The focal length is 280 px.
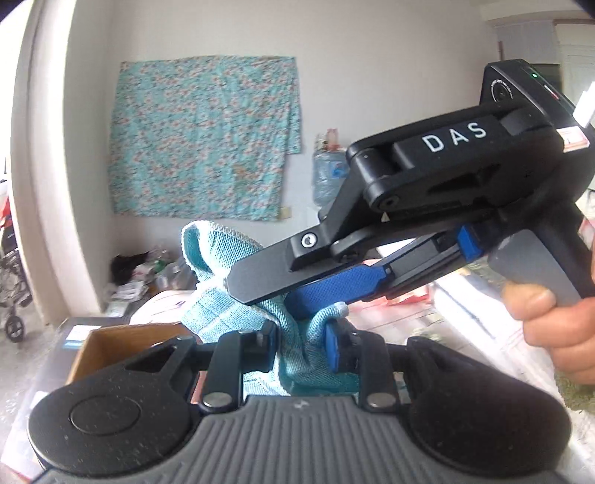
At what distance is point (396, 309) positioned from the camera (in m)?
0.620

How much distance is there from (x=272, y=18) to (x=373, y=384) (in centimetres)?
216.3

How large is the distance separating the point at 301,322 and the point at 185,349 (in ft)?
0.230

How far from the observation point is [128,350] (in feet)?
1.234

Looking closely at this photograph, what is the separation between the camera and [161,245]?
1830 millimetres

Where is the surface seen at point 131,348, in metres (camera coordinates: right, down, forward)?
(-0.275, 0.152, 0.377)

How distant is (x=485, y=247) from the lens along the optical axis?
0.378ft

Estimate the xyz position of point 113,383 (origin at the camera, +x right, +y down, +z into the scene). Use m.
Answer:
(-0.050, 0.034, 0.056)

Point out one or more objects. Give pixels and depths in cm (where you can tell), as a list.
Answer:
- teal knitted cloth (223, 309)
- open cardboard box (112, 342): 36.2 cm

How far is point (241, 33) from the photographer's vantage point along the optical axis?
1.419 m

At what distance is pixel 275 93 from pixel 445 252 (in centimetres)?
189.5

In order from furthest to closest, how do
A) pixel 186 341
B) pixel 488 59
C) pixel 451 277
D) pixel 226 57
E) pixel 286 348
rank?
pixel 488 59 → pixel 226 57 → pixel 451 277 → pixel 286 348 → pixel 186 341

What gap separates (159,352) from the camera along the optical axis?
84 mm

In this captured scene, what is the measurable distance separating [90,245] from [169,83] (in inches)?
44.84

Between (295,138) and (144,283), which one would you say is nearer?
(144,283)

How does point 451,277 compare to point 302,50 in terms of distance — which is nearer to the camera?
point 451,277

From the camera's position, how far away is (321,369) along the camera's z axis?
137mm

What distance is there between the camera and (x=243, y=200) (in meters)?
1.889
